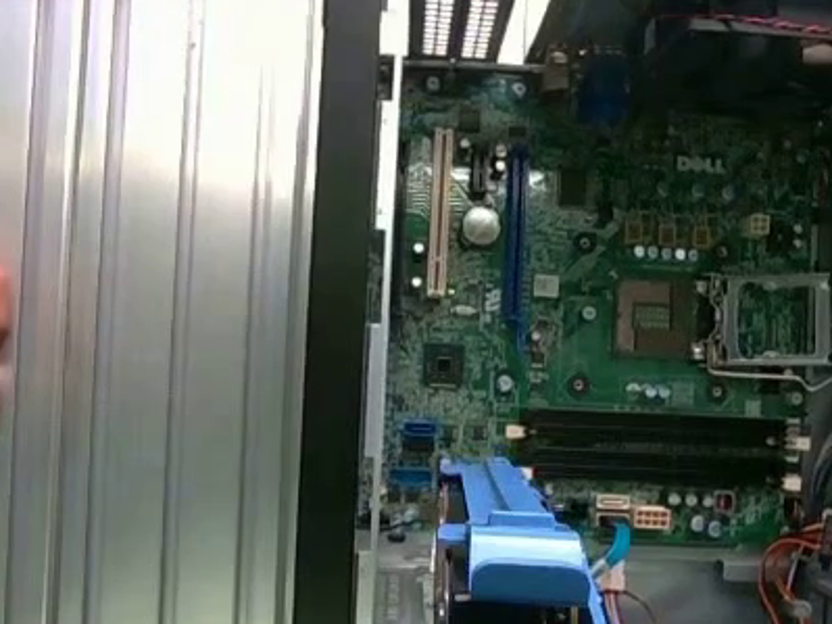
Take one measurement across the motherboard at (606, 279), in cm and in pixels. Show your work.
True span ~ 22.5 cm
Edge pixels: (593, 534), (616, 111)
Apparent span = sqrt((616 - 593)**2 + (534 - 111)**2) = 424 px
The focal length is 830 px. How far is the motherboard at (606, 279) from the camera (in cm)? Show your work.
Depth = focal length * true span / apparent span = 830 * 22.5 / 424 = 44.0 cm
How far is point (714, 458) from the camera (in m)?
0.436
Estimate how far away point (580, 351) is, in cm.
43.7
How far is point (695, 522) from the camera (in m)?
0.431
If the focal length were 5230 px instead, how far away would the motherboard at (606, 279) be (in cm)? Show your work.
Depth = focal length * true span / apparent span = 5230 * 22.5 / 424 = 277.5 cm
